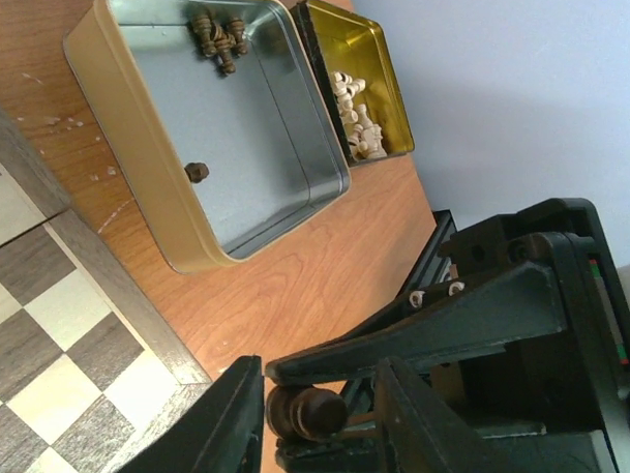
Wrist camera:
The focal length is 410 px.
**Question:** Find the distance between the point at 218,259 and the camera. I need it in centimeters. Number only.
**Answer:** 25.3

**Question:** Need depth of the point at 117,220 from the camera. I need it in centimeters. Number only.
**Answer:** 26.0

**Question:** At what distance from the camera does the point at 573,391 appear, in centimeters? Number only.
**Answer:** 10.7

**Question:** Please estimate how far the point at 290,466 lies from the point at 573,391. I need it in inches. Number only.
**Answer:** 3.0

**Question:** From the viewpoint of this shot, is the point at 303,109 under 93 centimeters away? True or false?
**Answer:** true

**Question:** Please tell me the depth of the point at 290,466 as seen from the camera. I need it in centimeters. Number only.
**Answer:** 9.8

